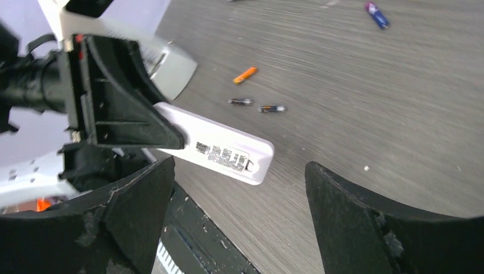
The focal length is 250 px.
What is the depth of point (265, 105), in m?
0.382
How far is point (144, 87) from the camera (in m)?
0.257
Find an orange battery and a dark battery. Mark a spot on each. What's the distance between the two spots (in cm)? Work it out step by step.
Orange battery: at (241, 78), depth ~ 41.0 cm
Dark battery: at (264, 108), depth ~ 37.0 cm
Difference in the image plane ~ 6.5 cm
Depth difference = 41.0 - 37.0 = 4.0 cm
Distance = sqrt(difference in the image plane**2 + depth difference**2) = sqrt(6.5**2 + 4.0**2) = 7.6 cm
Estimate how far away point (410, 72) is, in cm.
27.7
